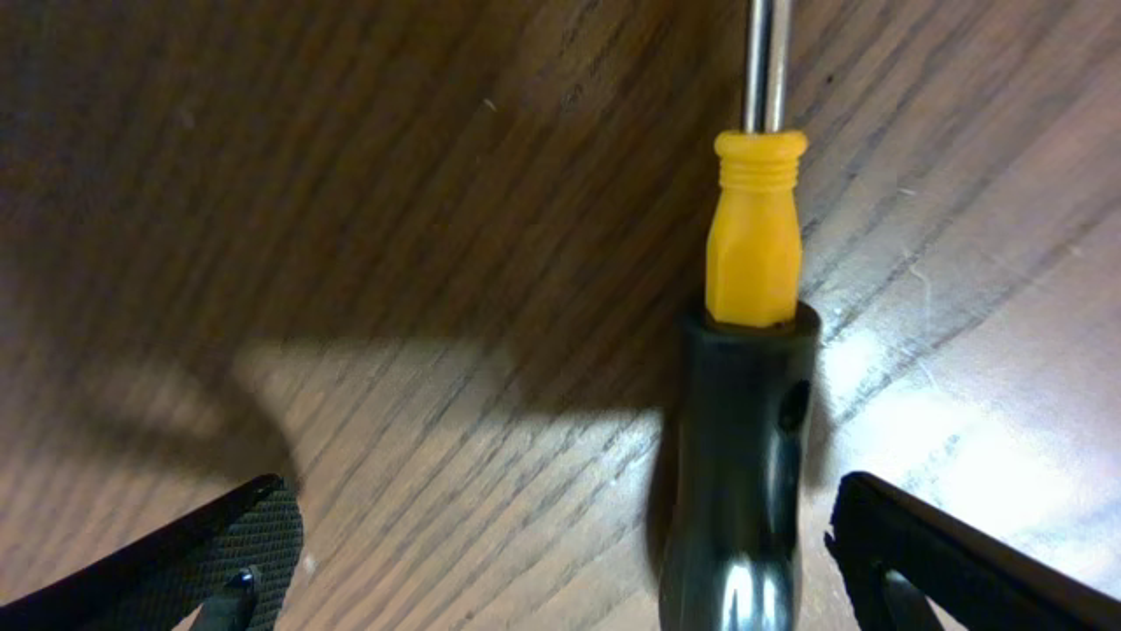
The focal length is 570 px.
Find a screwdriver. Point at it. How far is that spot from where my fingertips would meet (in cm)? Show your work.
Where the fingertips would meet: at (554, 522), depth ≈ 9.5 cm
Screwdriver: at (729, 579), depth ≈ 8.5 cm
Ahead = object depth − fingertip depth = 8.5 − 9.5 = -1.0 cm
Right of the fingertips ≈ 2.6 cm
Down from the fingertips ≈ 0.5 cm
Distance = √(ahead² + right² + down²) = √((-1.0)² + 2.6² + 0.5²) = 2.8 cm
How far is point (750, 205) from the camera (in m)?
0.070
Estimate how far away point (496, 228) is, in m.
0.082
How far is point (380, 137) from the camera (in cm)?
7.7
